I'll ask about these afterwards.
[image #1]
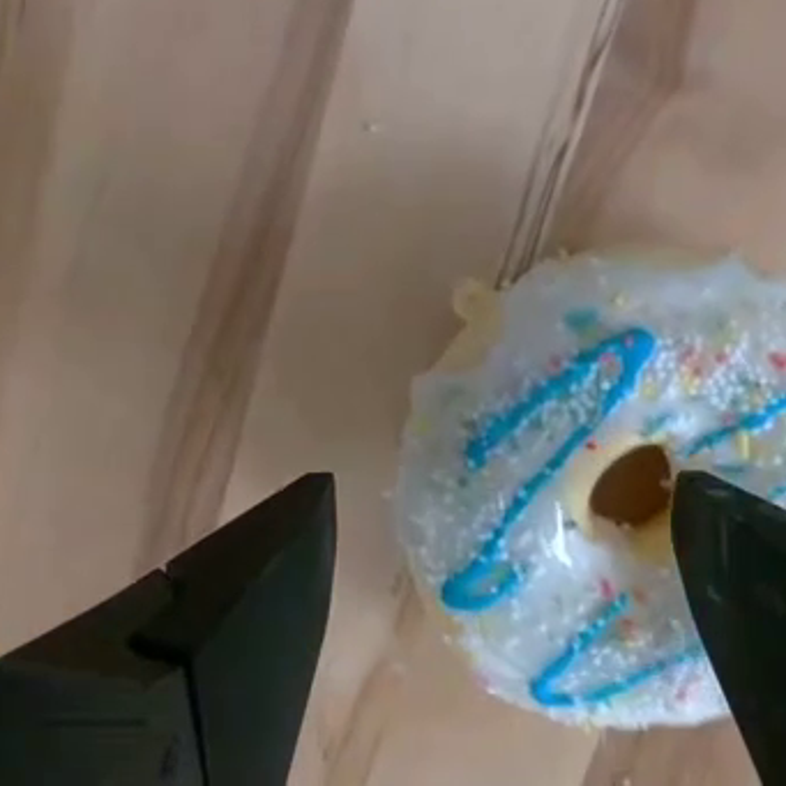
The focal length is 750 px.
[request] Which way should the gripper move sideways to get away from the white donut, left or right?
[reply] left
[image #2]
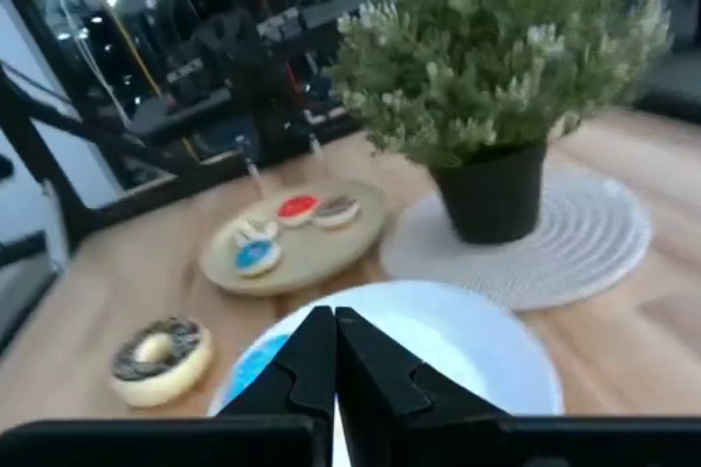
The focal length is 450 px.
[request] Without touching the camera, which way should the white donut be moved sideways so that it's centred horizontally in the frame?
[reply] right
